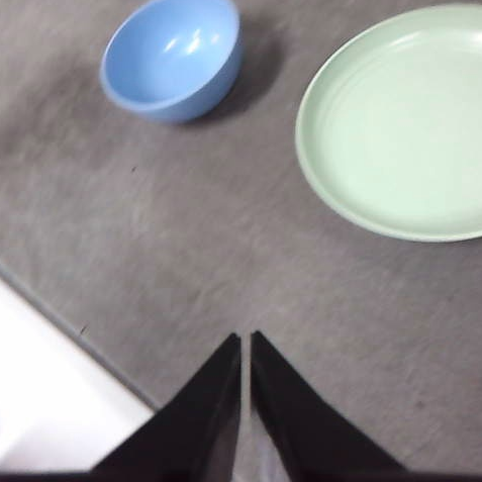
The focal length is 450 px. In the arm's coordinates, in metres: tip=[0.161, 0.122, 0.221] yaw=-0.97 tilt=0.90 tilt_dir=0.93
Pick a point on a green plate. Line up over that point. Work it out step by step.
Green plate: at (427, 122)
Spot straight below the gripper: (360, 419)
Error right in the picture ≈ 0.075 m
Error up in the picture ≈ 0.212 m
Picture right, in the arm's axes = (cos(yaw), sin(yaw)) = (cos(-0.97), sin(-0.97)) = (0.565, -0.825)
Picture up, in the arm's axes = (-sin(yaw), cos(yaw)) = (0.825, 0.565)
Move = error right * picture right + error up * picture up = 0.075 * (0.565, -0.825) + 0.212 * (0.825, 0.565) = (0.217, 0.058) m
Goal = tip + move = (0.161, 0.122) + (0.217, 0.058) = (0.378, 0.180) m
Length of the move = sqrt(0.217^2 + 0.058^2) = 0.225 m
Already lined up (within 0.02 m)? 0.225 >= 0.02, so no
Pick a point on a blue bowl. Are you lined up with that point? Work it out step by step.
Blue bowl: at (173, 57)
Spot straight below the gripper: (360, 419)
Error right in the picture ≈ -0.148 m
Error up in the picture ≈ 0.348 m
Picture right, in the arm's axes = (cos(yaw), sin(yaw)) = (cos(-0.97), sin(-0.97)) = (0.565, -0.825)
Picture up, in the arm's axes = (-sin(yaw), cos(yaw)) = (0.825, 0.565)
Move = error right * picture right + error up * picture up = -0.148 * (0.565, -0.825) + 0.348 * (0.825, 0.565) = (0.203, 0.319) m
Goal = tip + move = (0.161, 0.122) + (0.203, 0.319) = (0.364, 0.441) m
Length of the move = sqrt(0.203^2 + 0.319^2) = 0.378 m
Lined up (within 0.02 m)? 0.378 >= 0.02, so no
